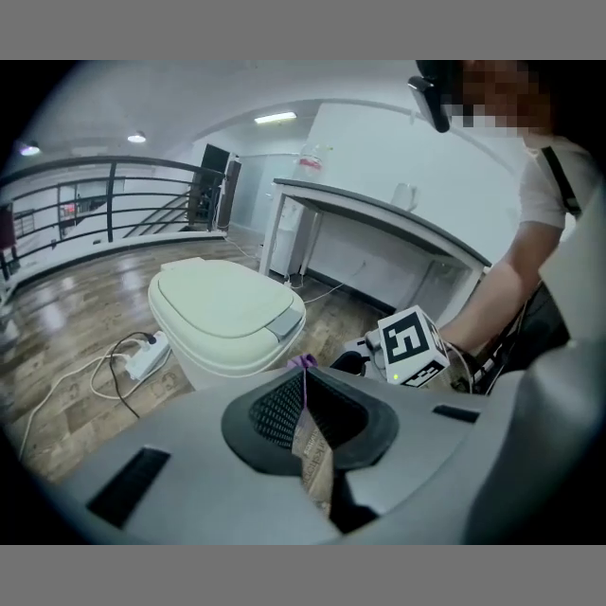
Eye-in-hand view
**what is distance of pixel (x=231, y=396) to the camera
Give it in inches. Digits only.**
2.4

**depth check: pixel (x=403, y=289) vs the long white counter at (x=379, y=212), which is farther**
pixel (x=403, y=289)

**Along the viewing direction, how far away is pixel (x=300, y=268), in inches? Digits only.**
61.5

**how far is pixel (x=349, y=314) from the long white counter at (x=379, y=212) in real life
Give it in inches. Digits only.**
30.3

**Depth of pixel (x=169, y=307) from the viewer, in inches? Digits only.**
5.8

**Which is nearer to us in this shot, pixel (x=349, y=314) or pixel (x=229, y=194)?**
pixel (x=349, y=314)

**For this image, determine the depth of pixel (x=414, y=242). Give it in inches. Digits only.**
34.6

